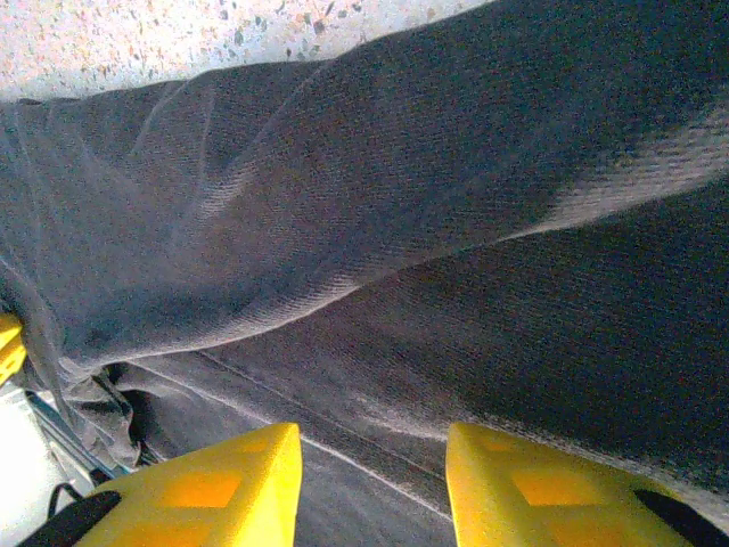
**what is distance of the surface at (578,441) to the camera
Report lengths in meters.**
Roughly 0.083 m.

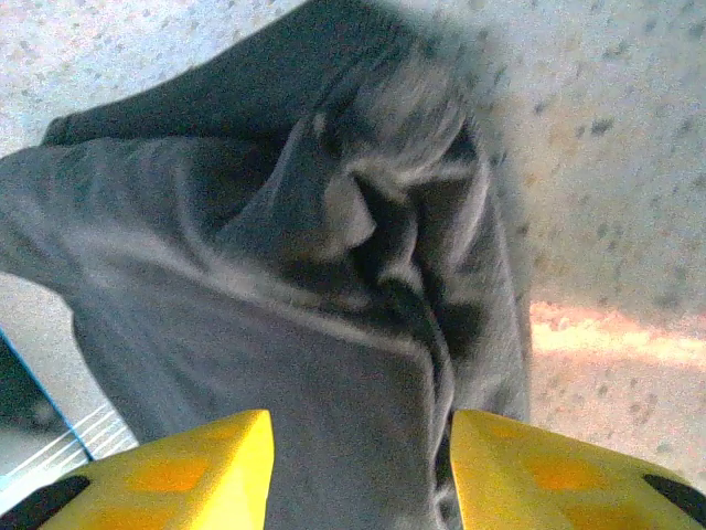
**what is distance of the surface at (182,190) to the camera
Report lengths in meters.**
Roughly 0.105 m.

